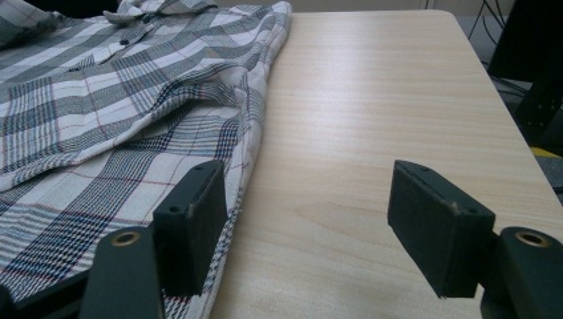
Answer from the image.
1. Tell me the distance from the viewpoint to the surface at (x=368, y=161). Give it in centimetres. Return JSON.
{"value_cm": 17.5}
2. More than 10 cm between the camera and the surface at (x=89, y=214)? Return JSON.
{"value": true}
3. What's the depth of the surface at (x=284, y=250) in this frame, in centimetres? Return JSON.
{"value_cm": 13.7}
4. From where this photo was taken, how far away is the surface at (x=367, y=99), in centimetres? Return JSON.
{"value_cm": 22.6}
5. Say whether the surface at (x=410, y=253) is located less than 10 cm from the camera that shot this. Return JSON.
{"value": true}
